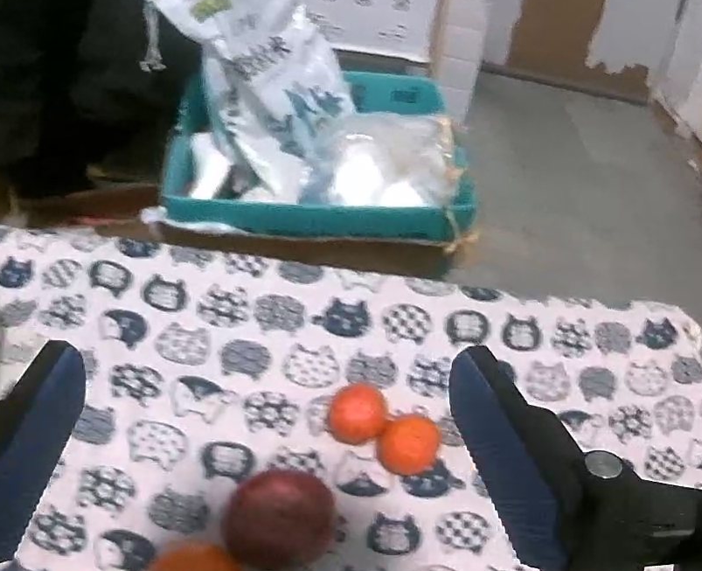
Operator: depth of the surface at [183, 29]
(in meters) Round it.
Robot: 0.50 meters
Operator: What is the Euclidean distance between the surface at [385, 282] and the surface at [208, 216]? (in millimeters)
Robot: 217 millimeters
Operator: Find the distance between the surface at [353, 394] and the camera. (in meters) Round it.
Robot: 0.38 meters
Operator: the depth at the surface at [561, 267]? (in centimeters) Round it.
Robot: 110 centimeters
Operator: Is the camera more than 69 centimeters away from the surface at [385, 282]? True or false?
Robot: false
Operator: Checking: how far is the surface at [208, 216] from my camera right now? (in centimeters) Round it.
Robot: 56 centimeters
